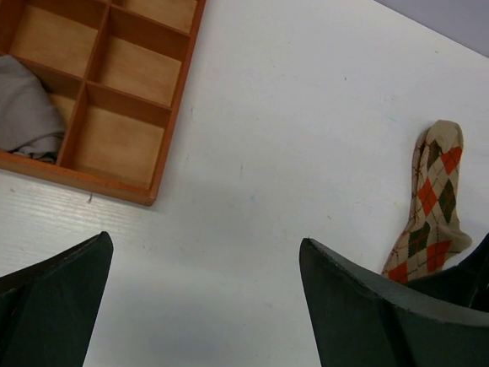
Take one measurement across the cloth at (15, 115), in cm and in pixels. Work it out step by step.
True size ≈ 7.3 cm
Edges: (7, 150), (27, 71)
Apparent size = √((27 − 7)² + (150 − 71)²) = 81 px
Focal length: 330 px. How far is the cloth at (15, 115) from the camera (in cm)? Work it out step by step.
Depth = focal length × true size ÷ apparent size = 330 × 7.3 ÷ 81 = 29.7 cm
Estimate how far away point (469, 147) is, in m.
0.499
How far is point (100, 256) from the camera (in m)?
0.137
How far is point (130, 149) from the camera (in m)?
0.344
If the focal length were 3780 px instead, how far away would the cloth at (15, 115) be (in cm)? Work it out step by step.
Depth = focal length × true size ÷ apparent size = 3780 × 7.3 ÷ 81 = 340.7 cm
